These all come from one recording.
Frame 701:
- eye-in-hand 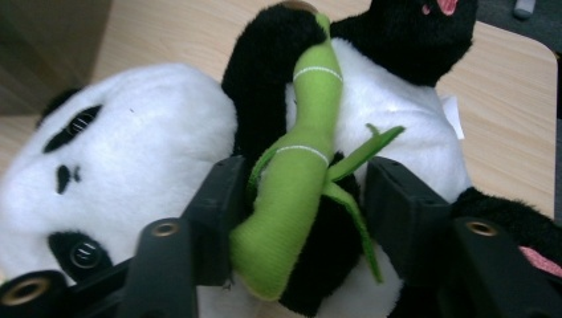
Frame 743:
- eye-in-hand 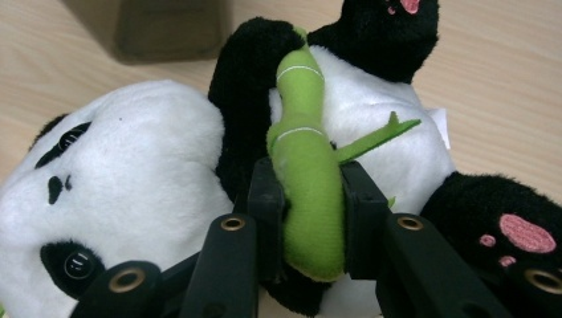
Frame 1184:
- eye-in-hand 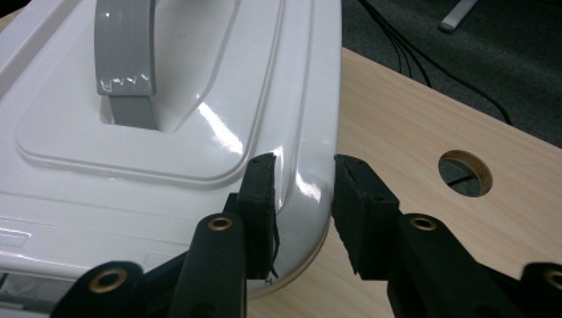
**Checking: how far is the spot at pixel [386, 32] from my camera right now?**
roughly 135.1 centimeters

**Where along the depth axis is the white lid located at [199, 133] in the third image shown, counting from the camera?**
roughly 14.3 centimeters

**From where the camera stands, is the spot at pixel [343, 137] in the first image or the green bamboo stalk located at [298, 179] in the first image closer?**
the green bamboo stalk located at [298, 179] in the first image

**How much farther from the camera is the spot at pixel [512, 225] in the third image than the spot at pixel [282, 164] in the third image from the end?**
16.0 centimeters

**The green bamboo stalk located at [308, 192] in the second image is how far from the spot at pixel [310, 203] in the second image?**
roughly 0.3 centimeters

